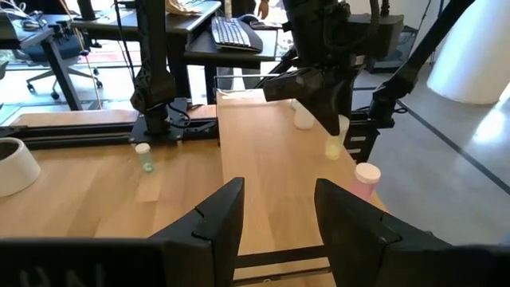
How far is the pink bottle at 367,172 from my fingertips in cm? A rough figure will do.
20 cm
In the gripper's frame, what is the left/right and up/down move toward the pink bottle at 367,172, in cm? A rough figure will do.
right: 11 cm, down: 7 cm
